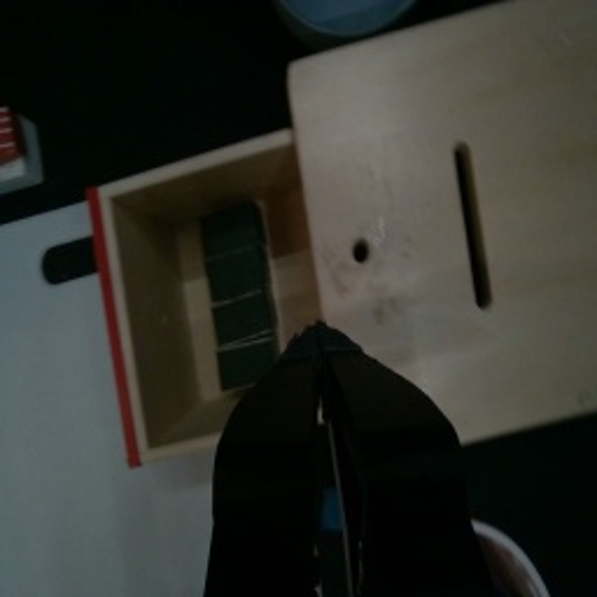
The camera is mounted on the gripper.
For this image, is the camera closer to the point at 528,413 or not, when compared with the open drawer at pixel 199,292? yes
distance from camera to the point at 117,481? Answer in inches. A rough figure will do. It's roughly 11 inches from the lens.
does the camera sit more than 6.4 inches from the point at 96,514 yes
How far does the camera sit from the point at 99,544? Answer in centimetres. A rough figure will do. Its depth is about 28 centimetres.
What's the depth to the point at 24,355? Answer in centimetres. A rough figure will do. Around 29 centimetres.
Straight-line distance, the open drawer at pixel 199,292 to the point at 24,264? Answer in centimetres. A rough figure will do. About 15 centimetres.
